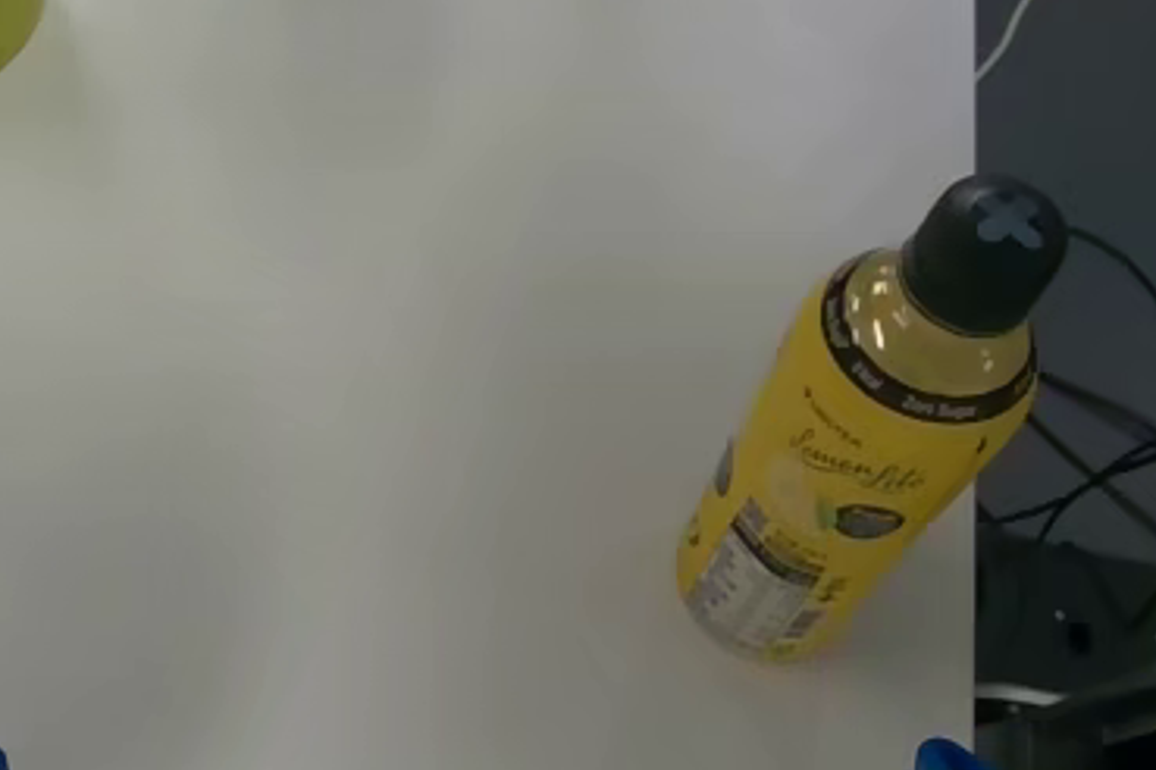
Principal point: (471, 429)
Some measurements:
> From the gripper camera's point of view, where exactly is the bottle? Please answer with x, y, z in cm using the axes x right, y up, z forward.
(9.9, 0.7, 29.6)
